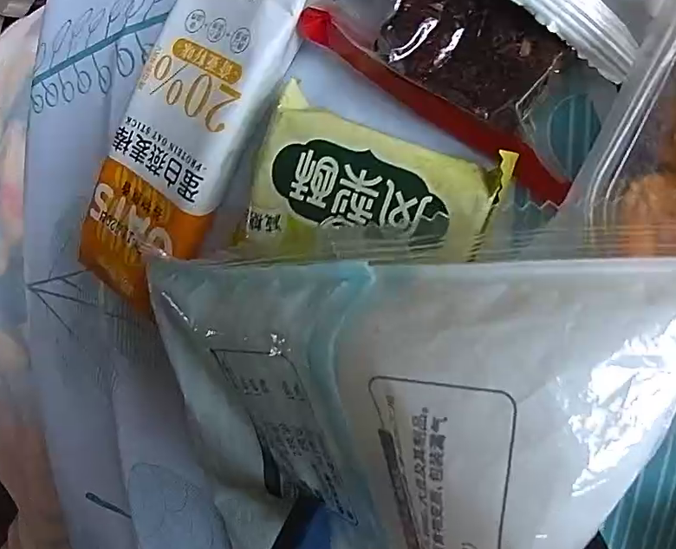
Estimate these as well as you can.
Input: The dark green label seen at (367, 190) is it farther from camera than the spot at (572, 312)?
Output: Yes.
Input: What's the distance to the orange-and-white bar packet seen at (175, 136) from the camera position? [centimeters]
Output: Approximately 14.5 cm.
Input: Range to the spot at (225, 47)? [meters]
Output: Approximately 0.135 m.
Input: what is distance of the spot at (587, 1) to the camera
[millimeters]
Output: Approximately 91 mm.
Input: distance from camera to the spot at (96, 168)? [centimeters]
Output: Approximately 18.8 cm.
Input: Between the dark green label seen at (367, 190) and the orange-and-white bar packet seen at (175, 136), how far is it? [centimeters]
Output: Approximately 6.1 cm.
